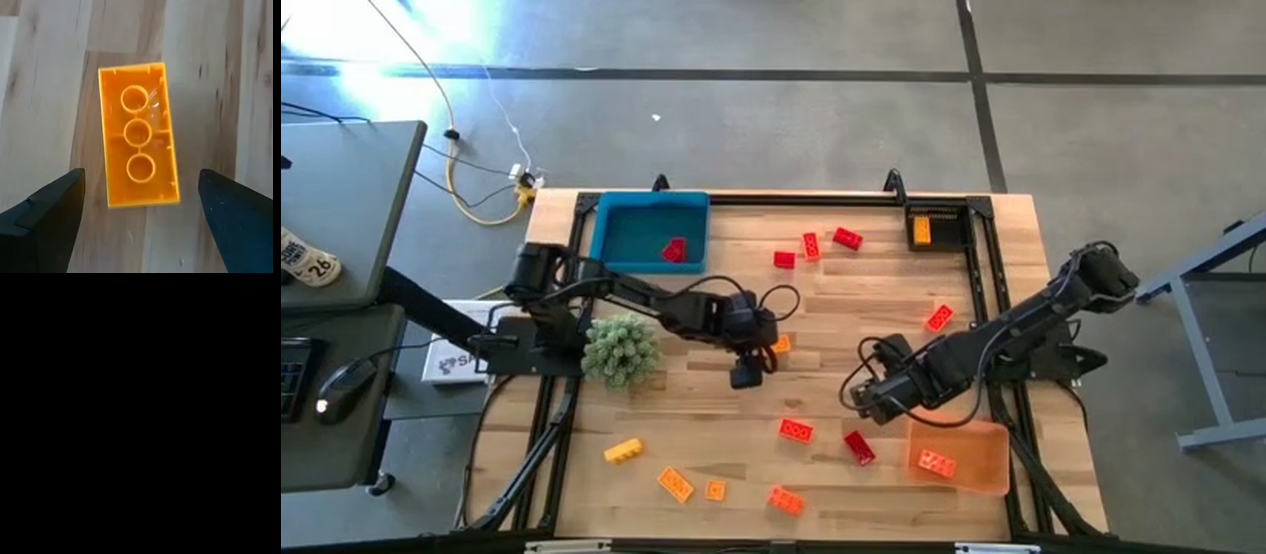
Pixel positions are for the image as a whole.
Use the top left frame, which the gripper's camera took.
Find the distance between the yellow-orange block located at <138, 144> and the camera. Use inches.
4.3 in
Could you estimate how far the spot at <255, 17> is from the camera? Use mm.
142 mm
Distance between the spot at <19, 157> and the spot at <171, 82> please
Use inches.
3.7 in
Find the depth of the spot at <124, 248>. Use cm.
12.6 cm
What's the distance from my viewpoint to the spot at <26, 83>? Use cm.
13.9 cm
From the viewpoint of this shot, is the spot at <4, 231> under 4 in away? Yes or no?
yes
